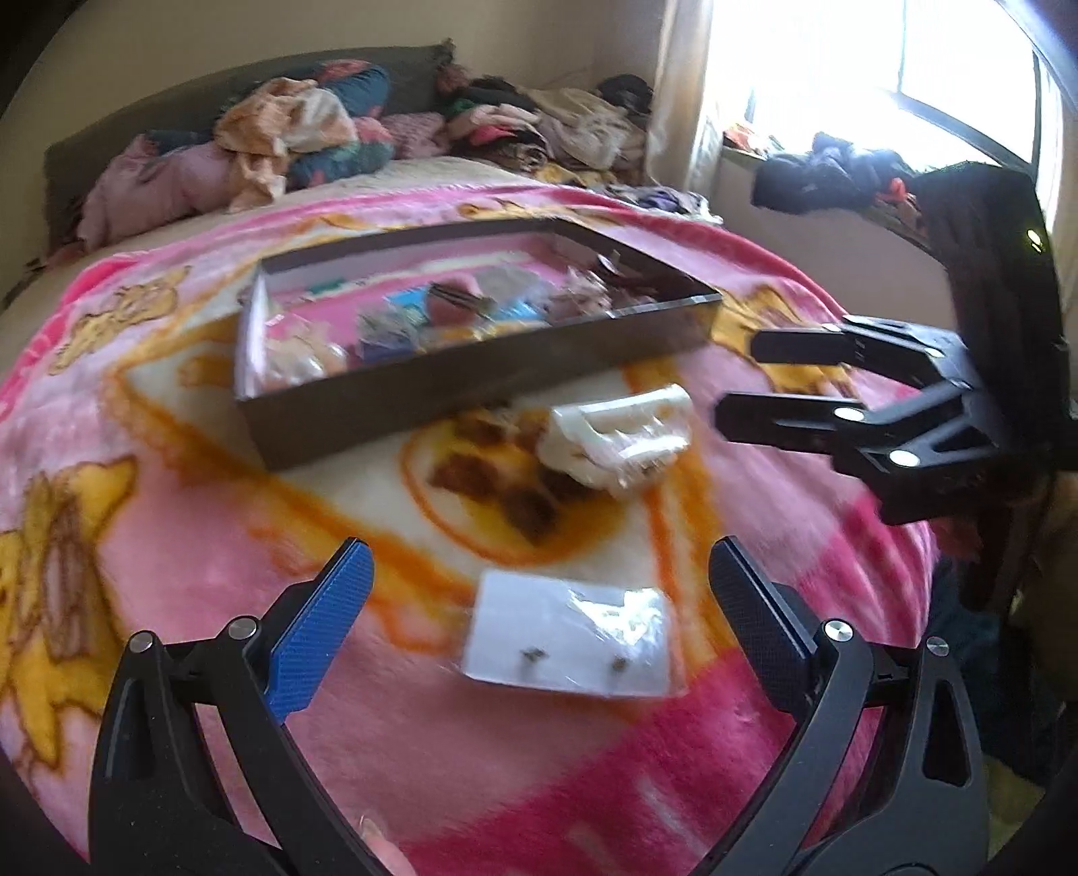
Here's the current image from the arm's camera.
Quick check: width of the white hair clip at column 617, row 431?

About 0.042m across.

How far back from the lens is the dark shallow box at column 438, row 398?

Depth: 0.187m.

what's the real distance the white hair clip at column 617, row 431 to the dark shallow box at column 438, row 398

Somewhere around 0.081m.

